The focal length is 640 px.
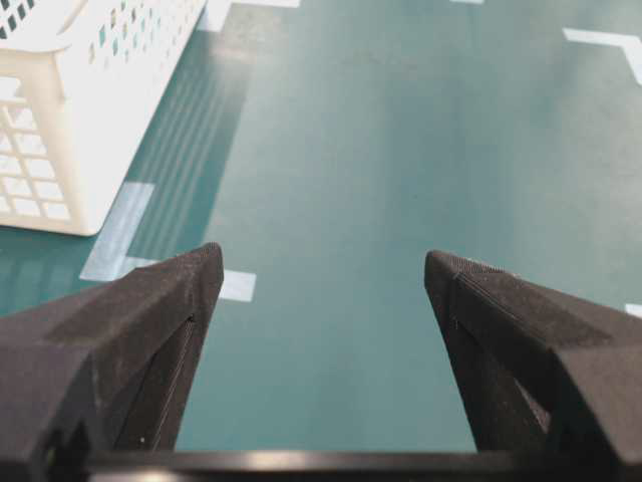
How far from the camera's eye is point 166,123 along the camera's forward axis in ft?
1.35

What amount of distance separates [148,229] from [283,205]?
0.252 feet

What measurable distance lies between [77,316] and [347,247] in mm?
253

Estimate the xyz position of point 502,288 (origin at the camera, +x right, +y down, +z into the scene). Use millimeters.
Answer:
(37, 10, 123)

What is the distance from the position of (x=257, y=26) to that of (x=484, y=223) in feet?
0.81

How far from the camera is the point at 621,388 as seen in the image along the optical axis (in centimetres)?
8.6

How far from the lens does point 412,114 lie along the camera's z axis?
436mm

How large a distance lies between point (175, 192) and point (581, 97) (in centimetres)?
30.1

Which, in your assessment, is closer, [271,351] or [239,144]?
[271,351]

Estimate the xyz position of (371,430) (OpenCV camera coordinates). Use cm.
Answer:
(2.7, 8.5, 28.2)

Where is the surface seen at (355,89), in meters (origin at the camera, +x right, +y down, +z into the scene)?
(0.032, -0.104, 0.451)

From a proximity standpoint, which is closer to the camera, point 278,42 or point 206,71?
point 206,71

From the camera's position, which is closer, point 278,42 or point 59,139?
point 59,139

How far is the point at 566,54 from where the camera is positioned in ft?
1.65

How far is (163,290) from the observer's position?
125 millimetres

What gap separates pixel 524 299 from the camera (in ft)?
0.38

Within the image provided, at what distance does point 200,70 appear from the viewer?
0.45 metres

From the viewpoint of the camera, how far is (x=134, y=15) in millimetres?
339

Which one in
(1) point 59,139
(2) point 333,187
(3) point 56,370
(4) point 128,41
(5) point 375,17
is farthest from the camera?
(5) point 375,17

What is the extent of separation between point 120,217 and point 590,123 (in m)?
0.32

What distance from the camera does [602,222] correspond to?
0.38 m

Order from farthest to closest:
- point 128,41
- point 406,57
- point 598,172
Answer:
point 406,57
point 598,172
point 128,41

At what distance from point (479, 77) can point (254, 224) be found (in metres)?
0.22
